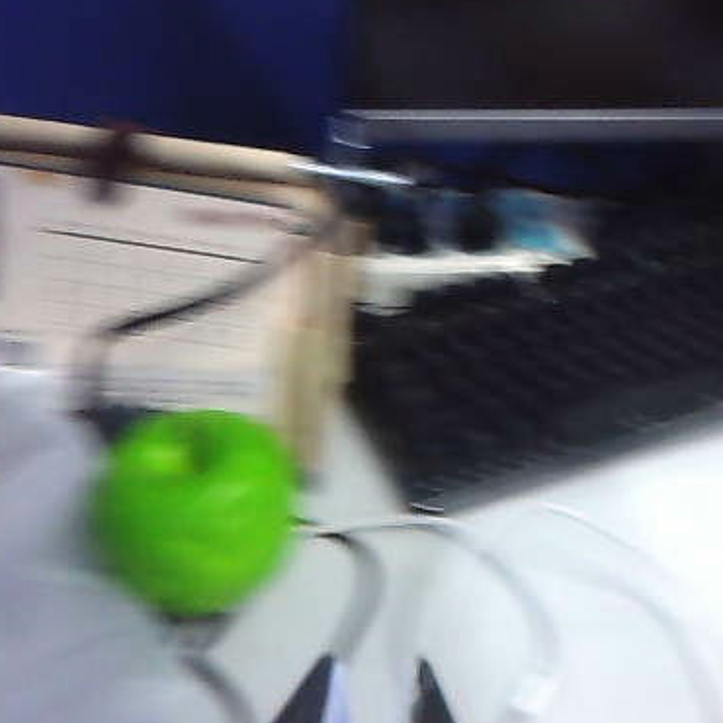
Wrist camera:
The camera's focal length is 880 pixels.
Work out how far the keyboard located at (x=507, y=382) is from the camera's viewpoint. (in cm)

46.3 cm

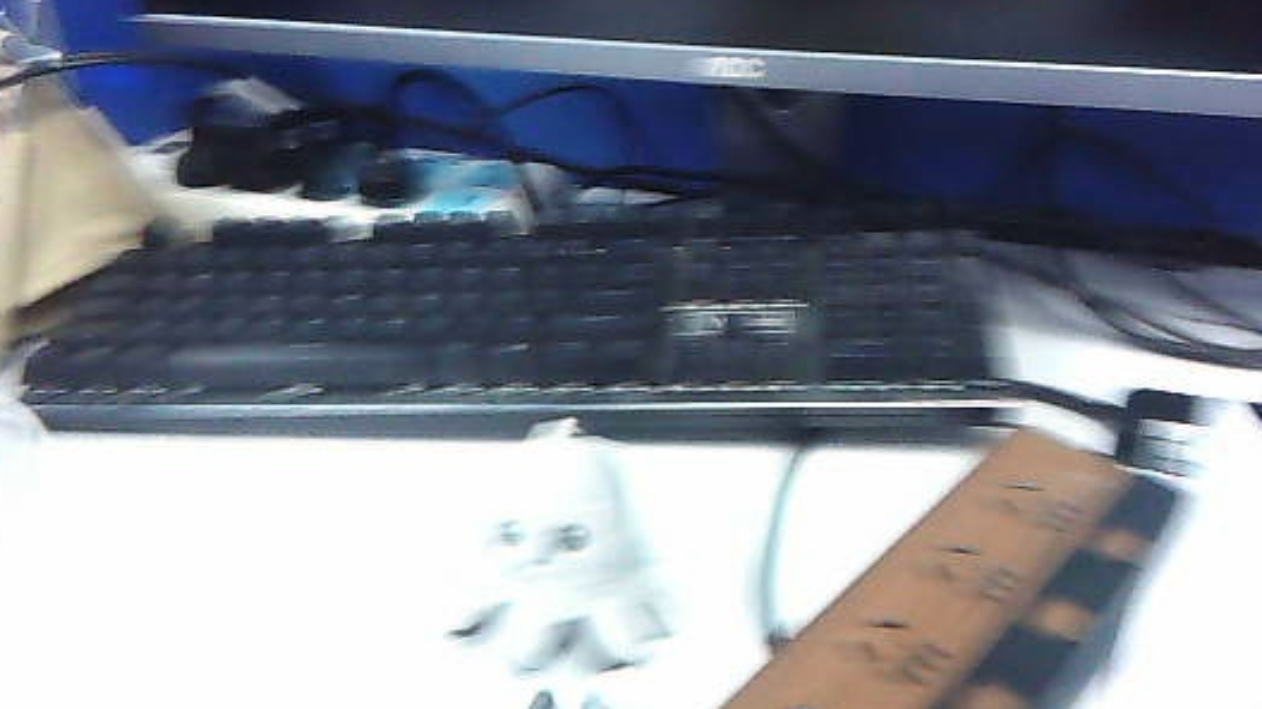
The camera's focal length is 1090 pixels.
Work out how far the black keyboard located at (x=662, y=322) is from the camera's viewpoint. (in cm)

47.4 cm

